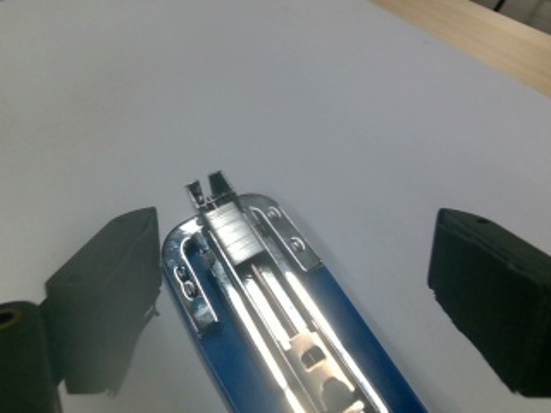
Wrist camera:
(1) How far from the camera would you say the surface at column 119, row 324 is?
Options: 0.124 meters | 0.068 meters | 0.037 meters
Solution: 0.068 meters
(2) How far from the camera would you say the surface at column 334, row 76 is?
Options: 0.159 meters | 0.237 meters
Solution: 0.237 meters
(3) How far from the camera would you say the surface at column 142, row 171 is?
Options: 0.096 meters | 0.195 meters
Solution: 0.195 meters
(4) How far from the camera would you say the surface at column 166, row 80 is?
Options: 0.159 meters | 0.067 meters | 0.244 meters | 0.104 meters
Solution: 0.244 meters
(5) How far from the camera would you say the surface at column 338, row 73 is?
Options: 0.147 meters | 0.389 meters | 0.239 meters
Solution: 0.239 meters
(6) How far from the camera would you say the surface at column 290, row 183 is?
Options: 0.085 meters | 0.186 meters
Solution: 0.186 meters
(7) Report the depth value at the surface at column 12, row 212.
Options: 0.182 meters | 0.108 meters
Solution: 0.182 meters
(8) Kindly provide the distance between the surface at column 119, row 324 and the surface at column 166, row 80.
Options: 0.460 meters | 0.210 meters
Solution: 0.210 meters
